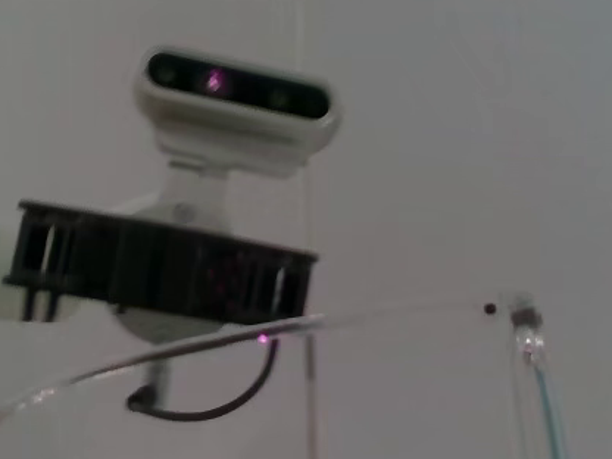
Q1. Need depth of the surface at [464, 453] from the camera. Give it in millimetres.
A1. 791 mm

Q2. Let me check the distance from the surface at [377, 72] to the surface at [409, 155]. Give it in millimetres.
A2. 76 mm

Q3. Work out how far the surface at [505, 25] is from the camera's viewpoint. Give it in millimetres.
A3. 750 mm

Q4. Check whether the distance from the camera to the surface at [455, 358] is below 500 mm.
A4. no

Q5. Let me know the depth of the surface at [458, 324]. Give it in millimetres.
A5. 779 mm

Q6. Please report the distance between the lens and the surface at [377, 72]. Give it in millimetres.
A6. 756 mm

Q7. Tell me the distance from the viewpoint to the surface at [515, 249]. Give it in millimetres.
A7. 769 mm

Q8. How far are the surface at [455, 358] and the surface at [458, 324] from each other? Give it in millimetres.
A8. 30 mm

